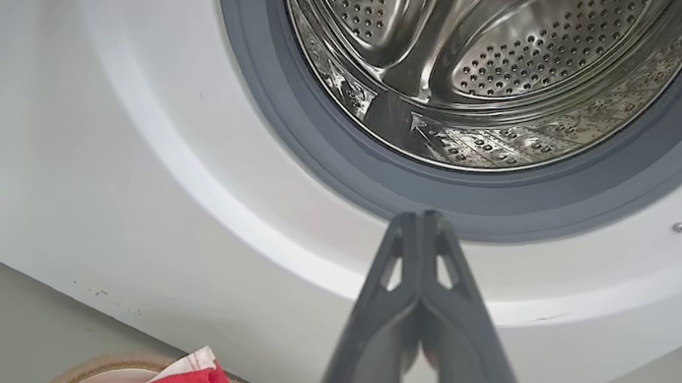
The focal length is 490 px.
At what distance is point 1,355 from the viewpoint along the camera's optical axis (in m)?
0.495

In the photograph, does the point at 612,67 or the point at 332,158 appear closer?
the point at 332,158

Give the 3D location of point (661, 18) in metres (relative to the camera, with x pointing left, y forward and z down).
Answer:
(-0.425, 0.591, -0.234)

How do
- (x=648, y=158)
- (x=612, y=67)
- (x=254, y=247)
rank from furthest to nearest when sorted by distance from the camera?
1. (x=612, y=67)
2. (x=254, y=247)
3. (x=648, y=158)

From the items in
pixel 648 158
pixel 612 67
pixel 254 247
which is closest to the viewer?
pixel 648 158

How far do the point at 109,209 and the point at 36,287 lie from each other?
7.27 inches

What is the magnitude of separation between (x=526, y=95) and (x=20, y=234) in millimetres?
625

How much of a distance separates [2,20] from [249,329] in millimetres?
310

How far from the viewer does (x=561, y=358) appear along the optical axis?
41.7 cm

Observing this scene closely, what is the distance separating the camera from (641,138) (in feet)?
1.090

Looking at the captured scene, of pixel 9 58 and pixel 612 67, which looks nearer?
pixel 9 58

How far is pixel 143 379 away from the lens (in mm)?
410

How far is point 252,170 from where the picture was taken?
396 millimetres

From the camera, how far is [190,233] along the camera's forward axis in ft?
1.397

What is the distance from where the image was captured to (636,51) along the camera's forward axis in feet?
2.036

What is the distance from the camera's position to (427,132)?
2.326 ft

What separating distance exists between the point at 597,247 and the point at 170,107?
0.339 m

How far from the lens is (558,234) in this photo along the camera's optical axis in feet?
1.175

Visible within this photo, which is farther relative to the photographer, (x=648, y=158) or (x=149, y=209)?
(x=149, y=209)

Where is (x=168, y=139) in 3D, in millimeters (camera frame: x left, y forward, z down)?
(125, 384, -38)

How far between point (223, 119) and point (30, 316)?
31.9 cm

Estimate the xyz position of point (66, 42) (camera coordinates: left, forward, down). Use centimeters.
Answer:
(17.3, 34.3, -9.5)

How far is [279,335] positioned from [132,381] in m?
0.129
